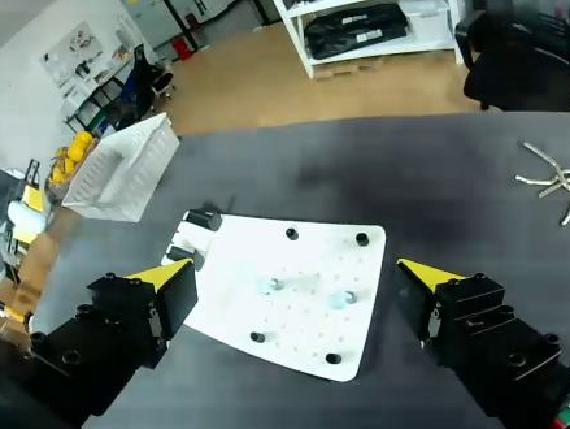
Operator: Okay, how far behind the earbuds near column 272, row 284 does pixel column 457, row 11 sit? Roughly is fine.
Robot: 779 mm.
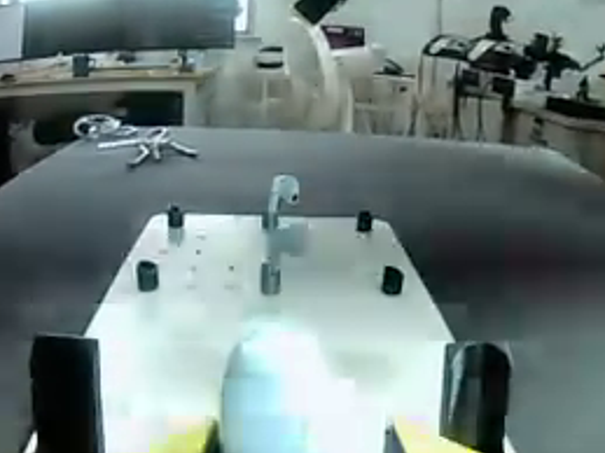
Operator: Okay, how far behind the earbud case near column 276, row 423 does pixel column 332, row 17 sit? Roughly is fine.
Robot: 2447 mm.
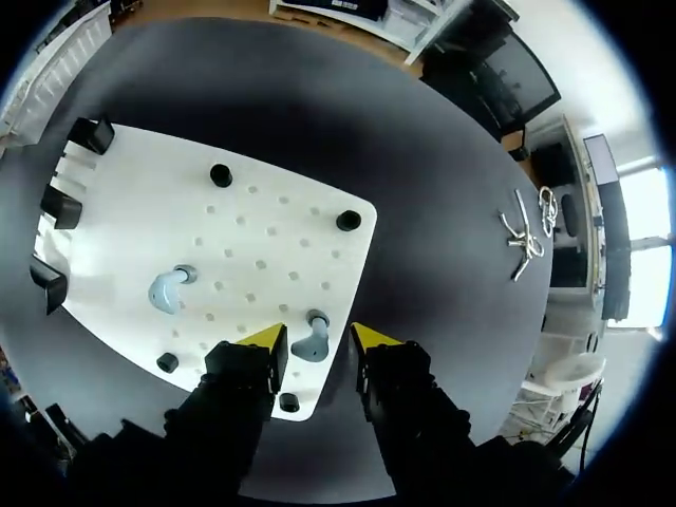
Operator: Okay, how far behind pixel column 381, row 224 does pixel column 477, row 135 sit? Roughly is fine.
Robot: 47 mm.
